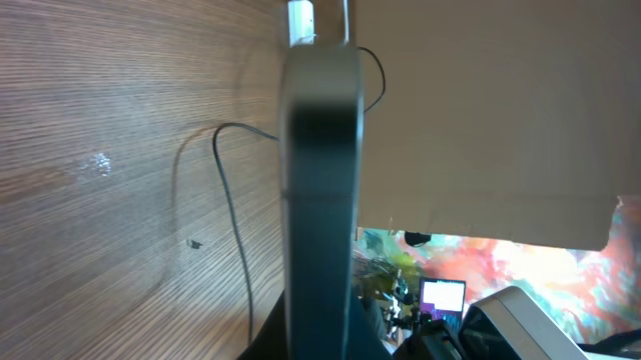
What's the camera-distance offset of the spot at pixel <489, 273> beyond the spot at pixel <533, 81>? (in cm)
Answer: about 162.0 cm
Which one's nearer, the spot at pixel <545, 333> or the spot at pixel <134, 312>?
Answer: the spot at pixel <545, 333>
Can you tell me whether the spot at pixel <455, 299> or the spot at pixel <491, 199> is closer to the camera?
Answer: the spot at pixel <491, 199>
